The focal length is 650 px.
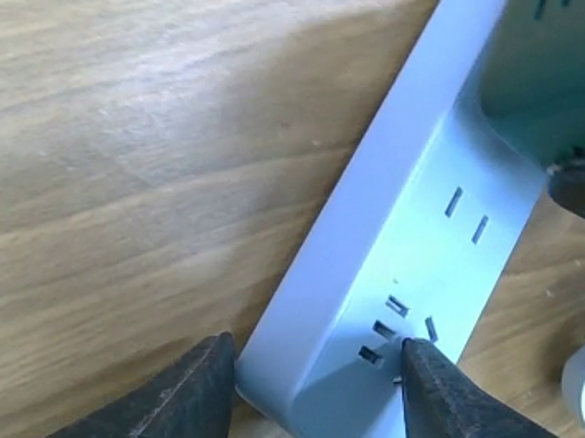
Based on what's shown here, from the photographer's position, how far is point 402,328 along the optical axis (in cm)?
14.9

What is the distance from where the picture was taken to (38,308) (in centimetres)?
14.4

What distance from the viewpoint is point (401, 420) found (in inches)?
5.91

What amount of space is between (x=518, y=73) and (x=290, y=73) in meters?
0.063

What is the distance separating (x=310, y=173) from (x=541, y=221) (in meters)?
0.084

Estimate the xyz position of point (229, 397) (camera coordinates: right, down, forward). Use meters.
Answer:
(-0.015, 0.042, 0.149)

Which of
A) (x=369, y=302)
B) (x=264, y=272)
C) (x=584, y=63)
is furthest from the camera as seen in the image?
(x=264, y=272)

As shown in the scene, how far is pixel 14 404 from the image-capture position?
5.55 inches

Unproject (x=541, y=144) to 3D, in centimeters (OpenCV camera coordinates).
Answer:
(5.2, -1.6, 13.2)

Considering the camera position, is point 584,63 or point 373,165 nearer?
point 584,63

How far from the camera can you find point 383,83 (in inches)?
7.09

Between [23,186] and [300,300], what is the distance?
6.5cm

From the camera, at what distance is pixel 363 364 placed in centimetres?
14.5

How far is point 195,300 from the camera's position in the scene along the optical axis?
0.158 meters

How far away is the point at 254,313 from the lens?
0.164 metres

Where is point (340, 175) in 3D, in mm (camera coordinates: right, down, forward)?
(13, -11, 174)

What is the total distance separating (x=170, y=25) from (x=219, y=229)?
0.049 meters

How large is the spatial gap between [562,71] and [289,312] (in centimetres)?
7.8

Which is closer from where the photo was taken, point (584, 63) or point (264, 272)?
point (584, 63)

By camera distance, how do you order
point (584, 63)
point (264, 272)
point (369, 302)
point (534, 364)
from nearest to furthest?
point (584, 63) < point (369, 302) < point (264, 272) < point (534, 364)

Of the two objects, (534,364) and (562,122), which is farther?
(534,364)

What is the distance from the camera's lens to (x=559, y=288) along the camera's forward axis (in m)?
0.209

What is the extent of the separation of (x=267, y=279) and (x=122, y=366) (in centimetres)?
4.1
